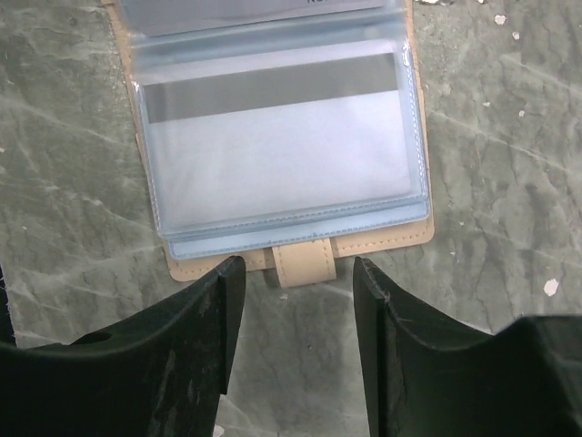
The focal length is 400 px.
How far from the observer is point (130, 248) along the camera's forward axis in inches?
6.14

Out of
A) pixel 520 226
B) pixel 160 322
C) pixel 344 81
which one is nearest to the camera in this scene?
pixel 160 322

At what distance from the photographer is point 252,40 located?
0.447 feet

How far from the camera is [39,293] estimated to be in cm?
15.9

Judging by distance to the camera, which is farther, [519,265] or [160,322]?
[519,265]

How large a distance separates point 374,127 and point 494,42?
58mm

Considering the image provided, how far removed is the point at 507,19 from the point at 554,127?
0.04 metres

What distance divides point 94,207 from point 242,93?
7.1 cm

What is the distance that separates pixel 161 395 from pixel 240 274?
7.3 centimetres

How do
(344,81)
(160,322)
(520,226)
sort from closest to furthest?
(160,322) → (344,81) → (520,226)

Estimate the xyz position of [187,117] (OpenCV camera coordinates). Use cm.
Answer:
(-3.5, -3.4, 13.5)

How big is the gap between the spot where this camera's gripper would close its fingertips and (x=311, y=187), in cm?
3.1

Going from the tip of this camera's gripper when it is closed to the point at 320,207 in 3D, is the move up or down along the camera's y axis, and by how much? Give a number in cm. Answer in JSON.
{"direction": "up", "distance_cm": 2.2}

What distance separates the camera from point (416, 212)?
0.15m

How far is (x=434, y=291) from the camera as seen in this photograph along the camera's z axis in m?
0.16

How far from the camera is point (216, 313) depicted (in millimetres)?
107

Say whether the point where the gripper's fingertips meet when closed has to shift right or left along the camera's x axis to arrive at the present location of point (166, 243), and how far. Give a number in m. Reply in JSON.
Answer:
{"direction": "left", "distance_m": 0.049}

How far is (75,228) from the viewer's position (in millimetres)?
154

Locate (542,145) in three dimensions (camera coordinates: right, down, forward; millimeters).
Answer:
(101, -29, 151)

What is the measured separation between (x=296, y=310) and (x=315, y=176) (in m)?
0.06

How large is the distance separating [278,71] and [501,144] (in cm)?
9.1

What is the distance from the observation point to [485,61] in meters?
0.14

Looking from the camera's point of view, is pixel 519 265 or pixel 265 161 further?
pixel 519 265

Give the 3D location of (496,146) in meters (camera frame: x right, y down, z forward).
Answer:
(0.081, -0.029, 0.151)

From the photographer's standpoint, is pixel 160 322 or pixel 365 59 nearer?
pixel 160 322

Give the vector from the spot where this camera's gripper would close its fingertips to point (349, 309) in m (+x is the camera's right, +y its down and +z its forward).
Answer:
(0.022, 0.020, 0.014)

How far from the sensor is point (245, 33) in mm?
137
